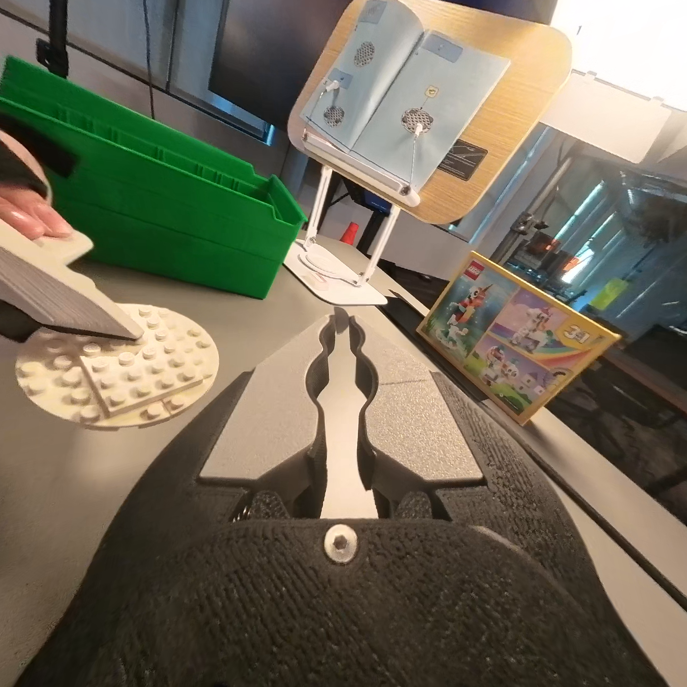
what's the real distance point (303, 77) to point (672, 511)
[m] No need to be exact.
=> 3.3 meters
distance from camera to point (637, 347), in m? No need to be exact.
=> 2.3 meters, roughly.
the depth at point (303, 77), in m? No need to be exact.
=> Approximately 1.1 meters.
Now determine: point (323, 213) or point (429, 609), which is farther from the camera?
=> Point (323, 213) lies farther out.
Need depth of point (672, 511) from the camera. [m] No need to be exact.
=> Maybe 2.0 meters.
